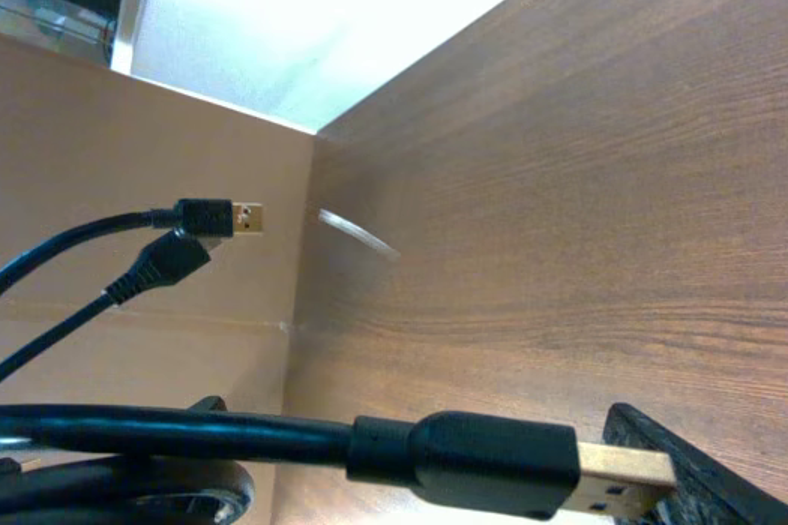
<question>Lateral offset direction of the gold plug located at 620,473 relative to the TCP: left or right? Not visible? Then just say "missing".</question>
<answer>Right, judging by the image.</answer>
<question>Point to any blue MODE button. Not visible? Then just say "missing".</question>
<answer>missing</answer>
